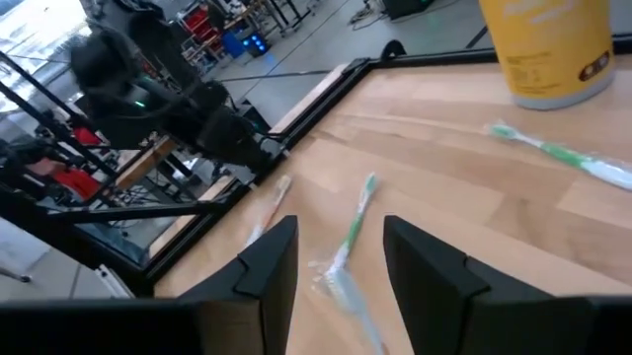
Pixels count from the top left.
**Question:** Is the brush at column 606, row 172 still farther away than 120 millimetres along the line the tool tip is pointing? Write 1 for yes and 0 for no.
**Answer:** 1

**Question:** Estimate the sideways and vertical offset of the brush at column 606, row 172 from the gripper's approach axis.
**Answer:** 26.4 centimetres right and 4.6 centimetres down

